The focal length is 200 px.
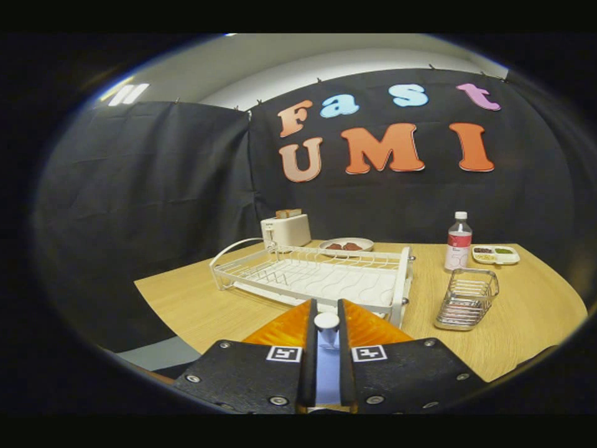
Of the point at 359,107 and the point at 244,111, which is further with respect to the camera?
the point at 244,111

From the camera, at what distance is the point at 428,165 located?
69.0cm

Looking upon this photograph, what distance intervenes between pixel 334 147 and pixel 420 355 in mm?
1044

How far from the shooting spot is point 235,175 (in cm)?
130.1

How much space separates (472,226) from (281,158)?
1096mm

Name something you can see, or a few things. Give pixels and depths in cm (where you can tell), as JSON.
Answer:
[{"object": "orange plate", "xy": [285, 326], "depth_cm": 10.1}, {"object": "wooden bench", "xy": [211, 304], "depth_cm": 38.9}, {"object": "white dish rack", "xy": [316, 276], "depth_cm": 50.7}, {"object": "spoon", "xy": [327, 330]}, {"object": "wire basket", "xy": [467, 298]}]

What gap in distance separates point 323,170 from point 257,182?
52.3 centimetres

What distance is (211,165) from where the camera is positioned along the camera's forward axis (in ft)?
3.85

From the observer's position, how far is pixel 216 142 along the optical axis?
1.19 m

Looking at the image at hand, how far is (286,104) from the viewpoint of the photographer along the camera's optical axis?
43.89 inches

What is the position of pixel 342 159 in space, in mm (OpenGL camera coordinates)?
(208, 366, -940)

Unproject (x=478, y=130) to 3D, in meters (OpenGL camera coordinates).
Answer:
(0.734, 0.477, -0.506)

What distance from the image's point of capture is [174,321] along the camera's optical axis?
31.0 cm

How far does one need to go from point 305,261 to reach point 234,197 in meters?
0.85

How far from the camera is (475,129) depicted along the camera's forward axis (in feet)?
1.69

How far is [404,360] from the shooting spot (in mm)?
52

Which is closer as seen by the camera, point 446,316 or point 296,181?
point 446,316

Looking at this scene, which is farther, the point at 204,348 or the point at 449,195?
the point at 449,195
